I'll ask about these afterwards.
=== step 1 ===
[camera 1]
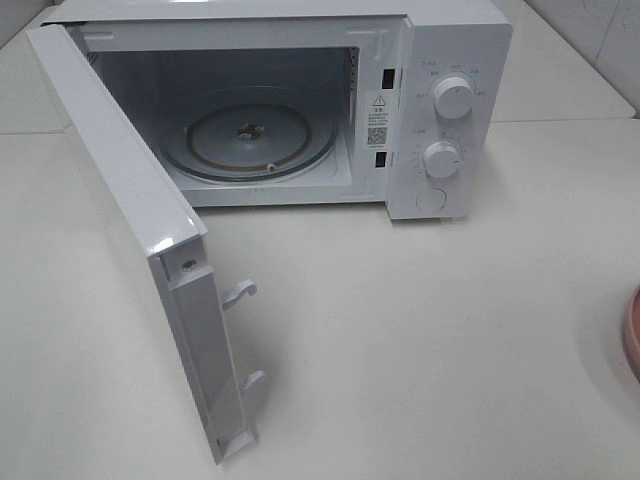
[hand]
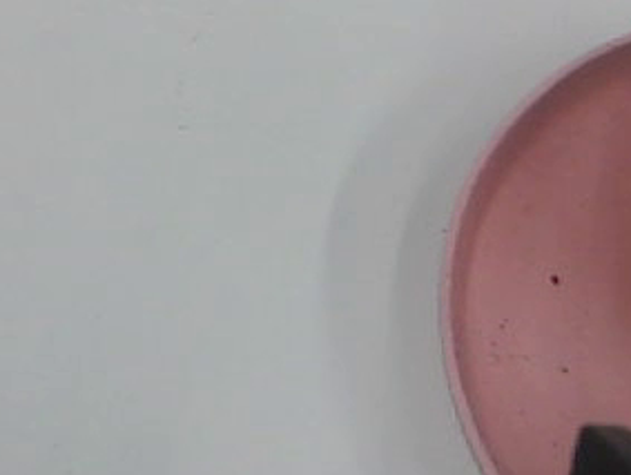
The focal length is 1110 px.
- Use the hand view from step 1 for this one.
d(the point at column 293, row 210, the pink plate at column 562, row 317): 90 mm
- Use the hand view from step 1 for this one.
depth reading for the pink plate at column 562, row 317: 349 mm
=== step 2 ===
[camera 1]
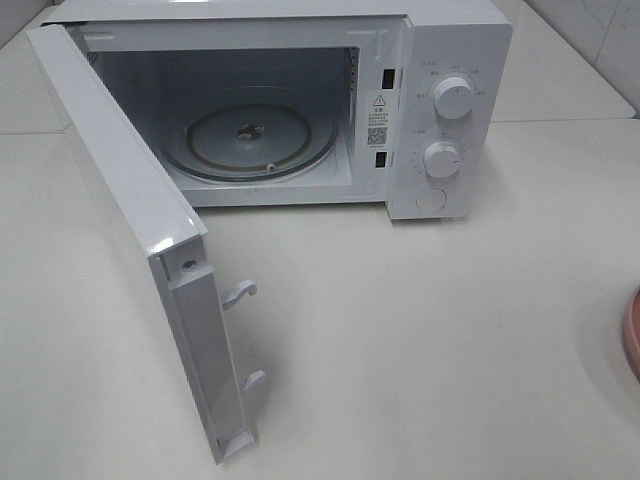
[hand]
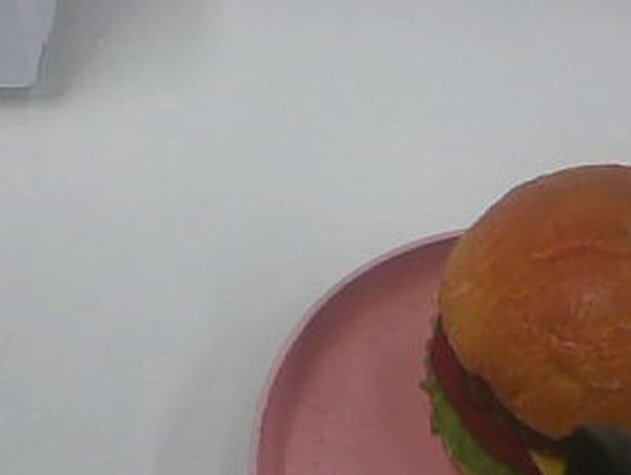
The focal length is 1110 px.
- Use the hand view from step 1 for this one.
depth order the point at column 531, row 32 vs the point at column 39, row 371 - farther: the point at column 531, row 32
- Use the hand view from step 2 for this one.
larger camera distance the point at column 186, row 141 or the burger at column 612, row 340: the point at column 186, row 141
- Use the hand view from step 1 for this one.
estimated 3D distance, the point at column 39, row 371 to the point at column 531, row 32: 200 mm
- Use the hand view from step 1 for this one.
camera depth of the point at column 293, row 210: 357 mm
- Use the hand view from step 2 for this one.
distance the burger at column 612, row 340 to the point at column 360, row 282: 115 mm
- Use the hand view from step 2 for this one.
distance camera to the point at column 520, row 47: 554 mm
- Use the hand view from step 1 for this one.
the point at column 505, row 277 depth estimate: 352 mm
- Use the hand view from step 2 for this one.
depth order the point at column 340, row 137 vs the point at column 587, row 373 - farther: the point at column 340, row 137
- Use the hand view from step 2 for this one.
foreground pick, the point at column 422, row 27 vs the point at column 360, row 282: the point at column 360, row 282
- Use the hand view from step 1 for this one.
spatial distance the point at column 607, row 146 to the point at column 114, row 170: 160 mm
